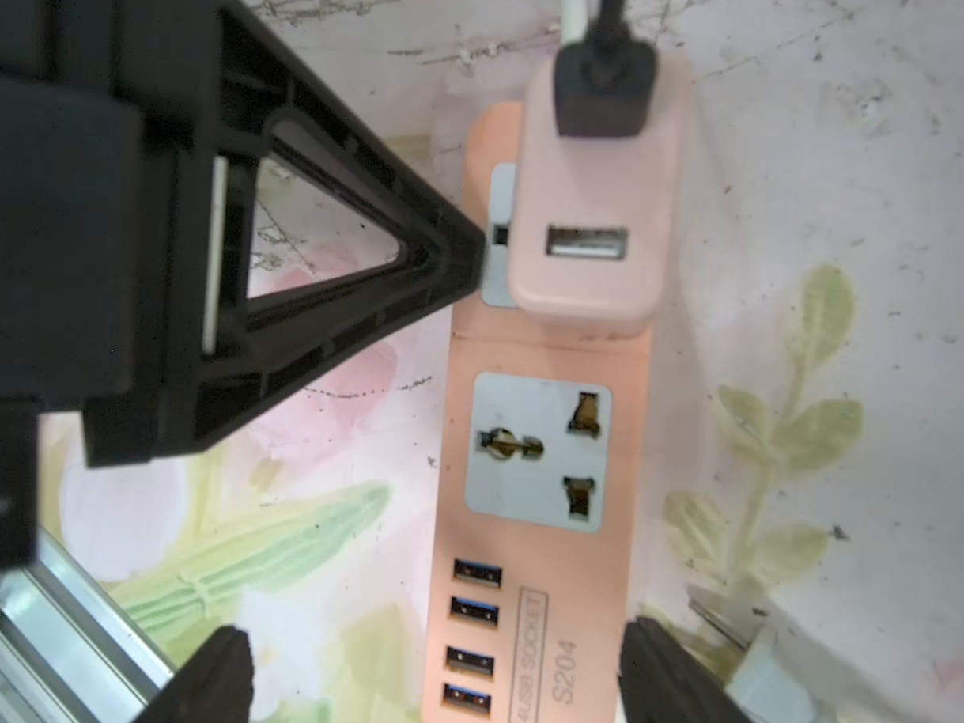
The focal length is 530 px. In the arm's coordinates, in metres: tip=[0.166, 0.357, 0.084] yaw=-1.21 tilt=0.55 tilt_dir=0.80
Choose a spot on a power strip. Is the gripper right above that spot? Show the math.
Power strip: at (532, 622)
Going straight down, the gripper lands at: (475, 561)
Gap right in the image ≈ 0.015 m
Gap up in the image ≈ -0.013 m
Image right, in the arm's axes = (cos(yaw), sin(yaw)) = (cos(-1.21), sin(-1.21)) = (0.353, -0.936)
Image up, in the arm's axes = (-sin(yaw), cos(yaw)) = (0.936, 0.353)
Move = gap right × image right + gap up × image up = 0.015 × (0.353, -0.936) + (-0.013) × (0.936, 0.353) = (-0.007, -0.019) m
Target = tip + move = (0.166, 0.357) + (-0.007, -0.019) = (0.159, 0.338) m
Distance to move = √((-0.007)² + (-0.019)²) = 0.02025 m
Lined up (within 0.02 m)? 0.02025 ≥ 0.02, so no
